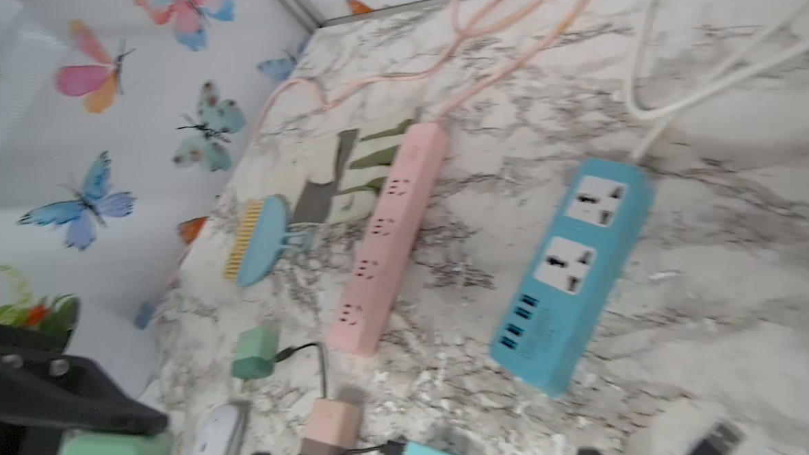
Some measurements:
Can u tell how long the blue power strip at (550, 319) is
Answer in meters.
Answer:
0.158 m, roughly.
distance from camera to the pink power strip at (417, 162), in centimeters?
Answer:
I'd estimate 46.0 cm.
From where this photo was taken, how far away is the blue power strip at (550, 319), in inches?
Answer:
About 12.1 in.
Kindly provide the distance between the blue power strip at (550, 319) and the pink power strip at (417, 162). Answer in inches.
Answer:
I get 8.3 in.
